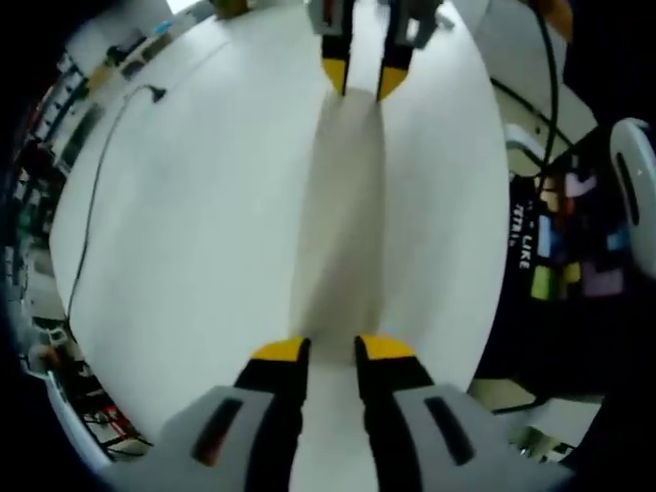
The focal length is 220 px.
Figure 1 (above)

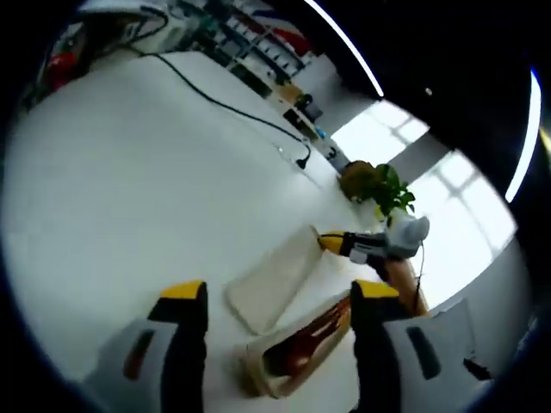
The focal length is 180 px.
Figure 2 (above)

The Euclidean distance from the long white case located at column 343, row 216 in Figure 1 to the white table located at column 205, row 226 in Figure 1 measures 0.130 m.
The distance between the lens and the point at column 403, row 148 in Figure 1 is 0.186 m.
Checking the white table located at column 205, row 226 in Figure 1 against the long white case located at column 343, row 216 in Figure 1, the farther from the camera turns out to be the white table.
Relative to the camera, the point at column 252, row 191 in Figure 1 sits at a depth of 0.180 m.
